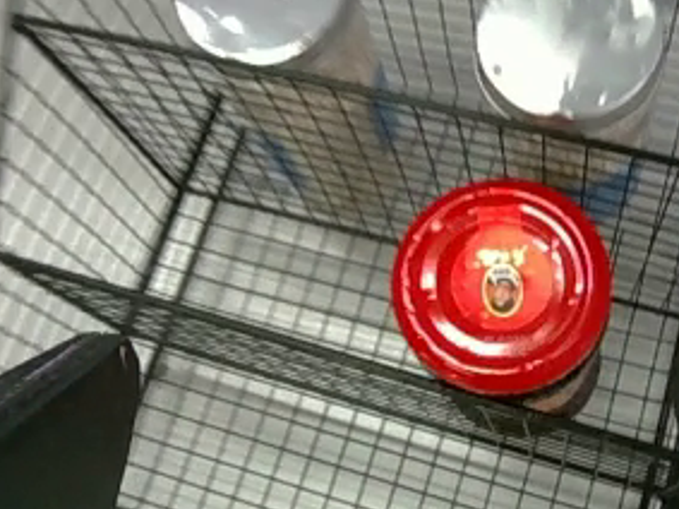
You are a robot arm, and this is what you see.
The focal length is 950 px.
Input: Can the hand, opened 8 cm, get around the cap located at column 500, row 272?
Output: Yes
